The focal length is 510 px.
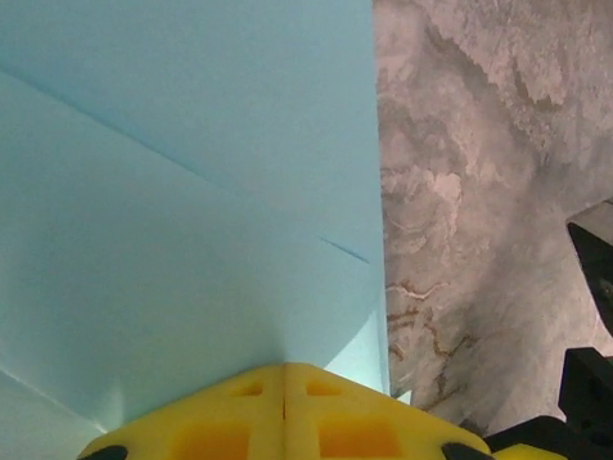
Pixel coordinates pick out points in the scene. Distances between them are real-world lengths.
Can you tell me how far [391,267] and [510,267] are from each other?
6.7 cm

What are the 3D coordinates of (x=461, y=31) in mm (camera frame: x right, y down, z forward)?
(34, -44, 111)

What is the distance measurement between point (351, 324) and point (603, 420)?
0.322 ft

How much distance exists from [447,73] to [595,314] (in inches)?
7.44

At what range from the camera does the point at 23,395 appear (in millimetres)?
61

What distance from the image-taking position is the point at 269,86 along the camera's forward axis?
77 millimetres

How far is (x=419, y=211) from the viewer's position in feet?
0.38

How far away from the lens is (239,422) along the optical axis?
7.1 cm

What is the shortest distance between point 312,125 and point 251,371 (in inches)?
1.70

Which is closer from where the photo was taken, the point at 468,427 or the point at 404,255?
the point at 404,255

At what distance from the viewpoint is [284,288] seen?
8.9 centimetres

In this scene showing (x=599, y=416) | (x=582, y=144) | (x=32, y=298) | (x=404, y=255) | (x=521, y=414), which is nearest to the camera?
(x=32, y=298)

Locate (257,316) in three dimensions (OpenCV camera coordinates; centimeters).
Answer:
(-0.8, 1.5, 8.6)

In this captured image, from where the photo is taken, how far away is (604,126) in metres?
0.20

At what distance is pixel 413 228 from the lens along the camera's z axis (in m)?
0.12

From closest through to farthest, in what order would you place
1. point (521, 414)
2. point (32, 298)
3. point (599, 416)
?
1. point (32, 298)
2. point (599, 416)
3. point (521, 414)

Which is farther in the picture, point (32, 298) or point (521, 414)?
point (521, 414)

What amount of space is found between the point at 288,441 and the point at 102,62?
0.05m

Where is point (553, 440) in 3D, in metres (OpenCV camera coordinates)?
(0.066, 0.056, 0.143)

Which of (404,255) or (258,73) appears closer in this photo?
(258,73)

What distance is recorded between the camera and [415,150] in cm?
11.0

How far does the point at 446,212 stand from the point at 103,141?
88mm

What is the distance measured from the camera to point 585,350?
17.0cm
